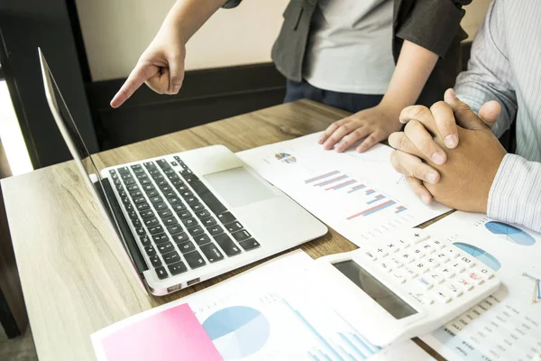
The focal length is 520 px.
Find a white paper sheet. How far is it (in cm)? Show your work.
Pixel: (343, 186)
Opposite edges: (237, 153), (430, 218)
Span in pixels = sqrt((430 - 237)^2 + (218 - 153)^2) = 204 px
True span ≈ 26.6 cm
Distance = focal length * true span / span in pixels = 520 * 26.6 / 204 = 67.8 cm
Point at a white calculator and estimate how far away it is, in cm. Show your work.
Pixel: (405, 284)
Opposite edges: (325, 291), (497, 279)
Span in pixels = sqrt((497 - 325)^2 + (291 - 279)^2) = 172 px
True span ≈ 15.9 cm
Distance = focal length * true span / span in pixels = 520 * 15.9 / 172 = 48.1 cm
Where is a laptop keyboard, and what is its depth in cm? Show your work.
Pixel: (178, 217)
Opposite edges: (116, 169), (233, 255)
Span in pixels = sqrt((233 - 116)^2 + (255 - 169)^2) = 145 px
True span ≈ 16.8 cm
Distance = focal length * true span / span in pixels = 520 * 16.8 / 145 = 60.2 cm
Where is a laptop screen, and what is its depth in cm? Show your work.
Pixel: (79, 147)
Opposite edges: (40, 50), (133, 264)
Span in pixels = sqrt((133 - 40)^2 + (264 - 50)^2) = 233 px
True span ≈ 27.0 cm
Distance = focal length * true span / span in pixels = 520 * 27.0 / 233 = 60.3 cm
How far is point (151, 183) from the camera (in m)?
0.688
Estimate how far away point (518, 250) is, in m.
0.554
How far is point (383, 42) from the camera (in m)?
0.926
